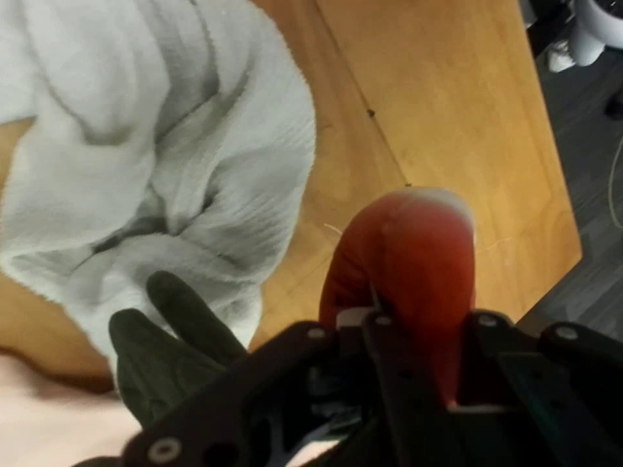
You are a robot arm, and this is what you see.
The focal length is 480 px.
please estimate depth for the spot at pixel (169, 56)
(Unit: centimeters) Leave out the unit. 23.6
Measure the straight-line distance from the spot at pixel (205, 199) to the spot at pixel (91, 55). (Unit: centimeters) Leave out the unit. 8.3
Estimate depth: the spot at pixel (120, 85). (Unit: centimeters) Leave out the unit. 19.9
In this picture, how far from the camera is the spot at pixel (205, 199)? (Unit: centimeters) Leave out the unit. 24.6
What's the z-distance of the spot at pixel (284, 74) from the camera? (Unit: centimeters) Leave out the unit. 23.8
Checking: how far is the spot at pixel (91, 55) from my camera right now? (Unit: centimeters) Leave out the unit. 19.2
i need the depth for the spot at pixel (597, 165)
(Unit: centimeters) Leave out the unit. 176.3
